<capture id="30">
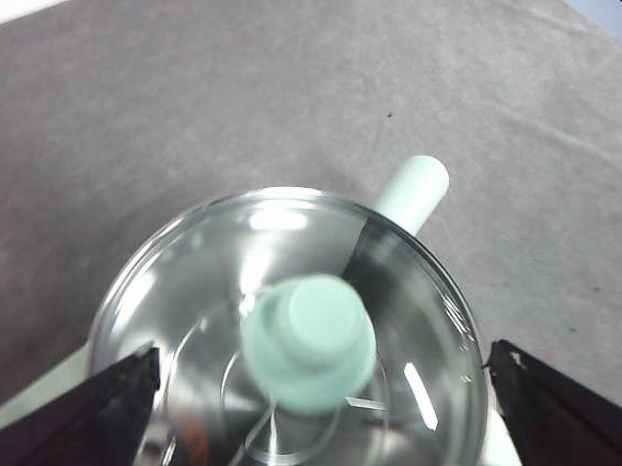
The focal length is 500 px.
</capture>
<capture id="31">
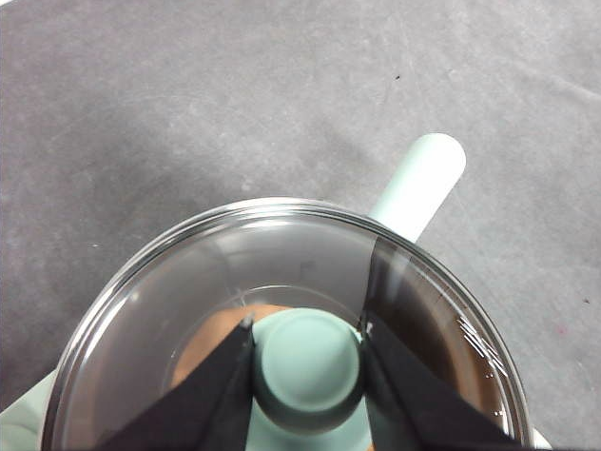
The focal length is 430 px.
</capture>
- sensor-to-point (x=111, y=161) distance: 13.4 inches
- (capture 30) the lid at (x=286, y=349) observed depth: 6.6 inches
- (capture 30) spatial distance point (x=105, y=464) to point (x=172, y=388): 3.6 inches
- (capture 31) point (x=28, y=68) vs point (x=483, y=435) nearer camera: Point (x=483, y=435)
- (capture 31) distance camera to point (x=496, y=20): 18.1 inches
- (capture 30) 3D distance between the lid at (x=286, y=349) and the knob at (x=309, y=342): 0.4 inches
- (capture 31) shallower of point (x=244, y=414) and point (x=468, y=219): Point (x=244, y=414)
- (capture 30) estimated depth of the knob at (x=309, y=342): 6.3 inches
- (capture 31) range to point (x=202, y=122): 14.3 inches
